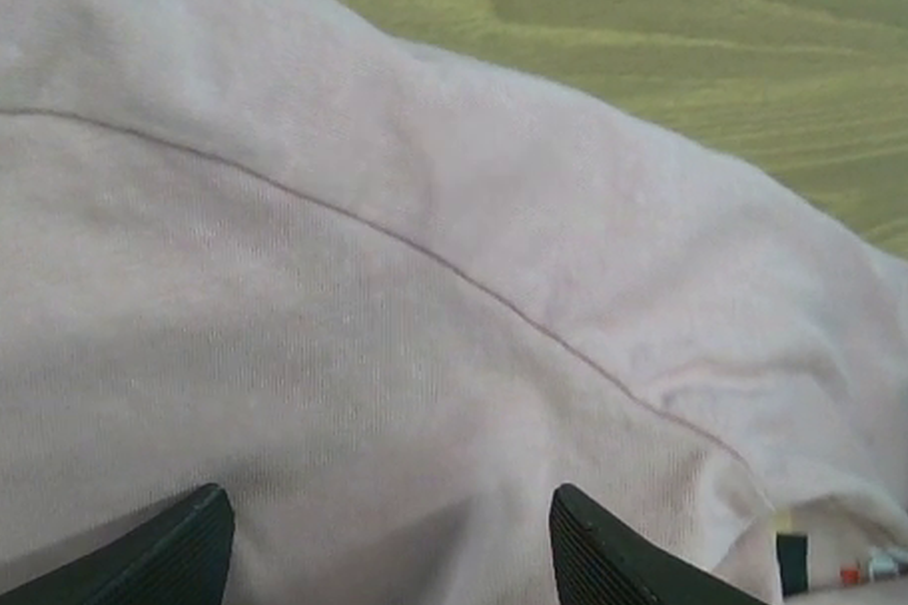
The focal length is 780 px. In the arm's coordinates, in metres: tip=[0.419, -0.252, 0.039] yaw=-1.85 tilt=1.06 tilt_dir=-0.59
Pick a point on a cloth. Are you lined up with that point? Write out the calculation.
Cloth: at (136, 226)
Spot straight below the gripper: (327, 501)
Error right in the picture ≈ -0.043 m
Error up in the picture ≈ 0.054 m
Picture right, in the arm's axes = (cos(yaw), sin(yaw)) = (cos(-1.85), sin(-1.85)) = (-0.276, -0.961)
Picture up, in the arm's axes = (-sin(yaw), cos(yaw)) = (0.961, -0.276)
Move = error right * picture right + error up * picture up = -0.043 * (-0.276, -0.961) + 0.054 * (0.961, -0.276) = (0.064, 0.026) m
Target = tip + move = (0.419, -0.252) + (0.064, 0.026) = (0.483, -0.226) m
Length of the move = sqrt(0.064^2 + 0.026^2) = 0.069 m
Lined up (within 0.02 m)? 0.069 >= 0.02, so no
